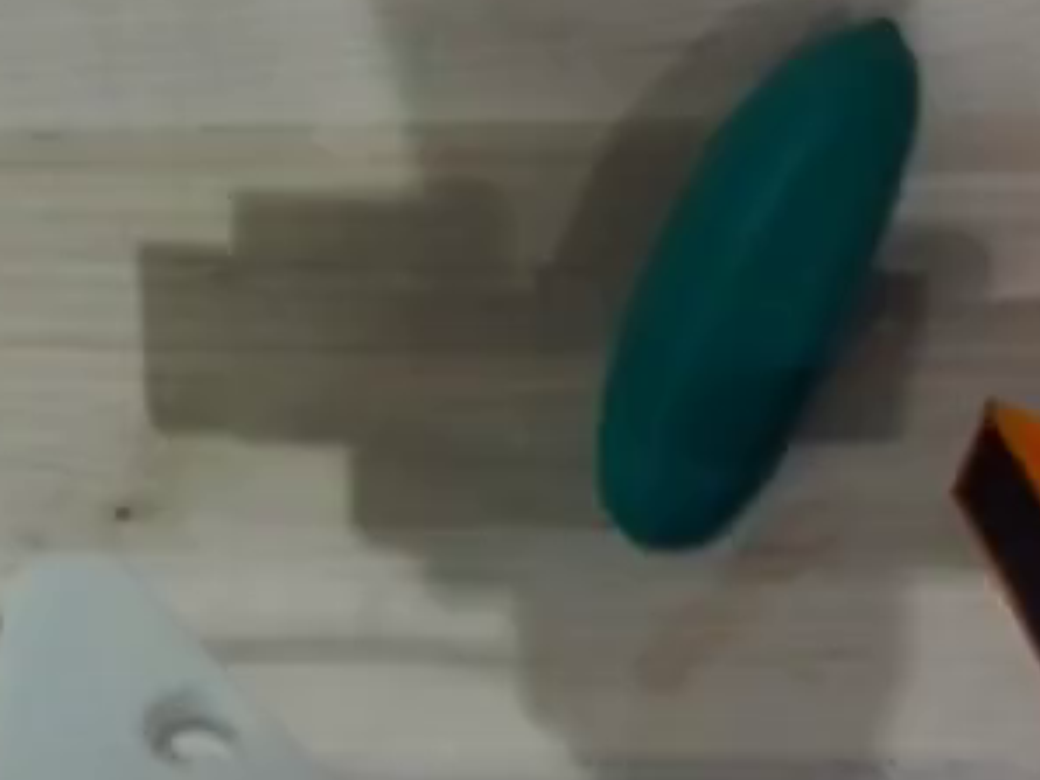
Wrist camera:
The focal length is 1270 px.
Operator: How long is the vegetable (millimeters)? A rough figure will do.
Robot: About 89 mm, I think.
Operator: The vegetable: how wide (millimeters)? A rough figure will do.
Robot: Close to 33 mm.
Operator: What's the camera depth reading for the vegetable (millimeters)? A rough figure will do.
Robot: 187 mm from the camera.
